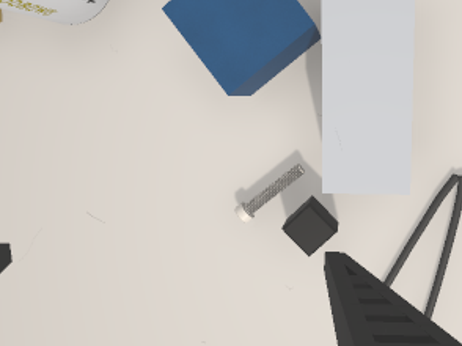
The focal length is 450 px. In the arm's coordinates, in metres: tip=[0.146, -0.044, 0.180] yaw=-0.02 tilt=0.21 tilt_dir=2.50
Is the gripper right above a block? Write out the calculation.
Block: at (310, 225)
Spot straight below the gripper: (284, 153)
Error right in the image: about 0.020 m
Error up in the image: about -0.040 m
Image right, in the arm's axes = (cos(yaw), sin(yaw)) = (cos(-0.02), sin(-0.02)) = (1.000, -0.020)
Image up, in the arm's axes = (-sin(yaw), cos(yaw)) = (0.020, 1.000)
Move = error right * image right + error up * image up = 0.020 * (1.000, -0.020) + (-0.040) * (0.020, 1.000) = (0.019, -0.040) m
Target = tip + move = (0.146, -0.044) + (0.019, -0.040) = (0.165, -0.084) m
Length of the move = sqrt(0.019^2 + (-0.040)^2) = 0.044 m
Lined up (within 0.02 m)? 0.044 >= 0.02, so no
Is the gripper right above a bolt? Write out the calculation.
Bolt: at (267, 194)
Spot straight below the gripper: (284, 153)
Error right in the image: about -0.008 m
Error up in the image: about -0.025 m
Image right, in the arm's axes = (cos(yaw), sin(yaw)) = (cos(-0.02), sin(-0.02)) = (1.000, -0.020)
Image up, in the arm's axes = (-sin(yaw), cos(yaw)) = (0.020, 1.000)
Move = error right * image right + error up * image up = -0.008 * (1.000, -0.020) + (-0.025) * (0.020, 1.000) = (-0.009, -0.025) m
Target = tip + move = (0.146, -0.044) + (-0.009, -0.025) = (0.137, -0.069) m
Length of the move = sqrt((-0.009)^2 + (-0.025)^2) = 0.027 m
Lined up (within 0.02 m)? 0.027 >= 0.02, so no
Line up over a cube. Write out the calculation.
Cube: at (242, 19)
Spot straight below the gripper: (284, 153)
Error right in the image: about -0.016 m
Error up in the image: about 0.074 m
Image right, in the arm's axes = (cos(yaw), sin(yaw)) = (cos(-0.02), sin(-0.02)) = (1.000, -0.020)
Image up, in the arm's axes = (-sin(yaw), cos(yaw)) = (0.020, 1.000)
Move = error right * image right + error up * image up = -0.016 * (1.000, -0.020) + 0.074 * (0.020, 1.000) = (-0.015, 0.074) m
Target = tip + move = (0.146, -0.044) + (-0.015, 0.074) = (0.131, 0.030) m
Length of the move = sqrt((-0.015)^2 + 0.074^2) = 0.076 m
Already lined up (within 0.02 m)? 0.076 >= 0.02, so no
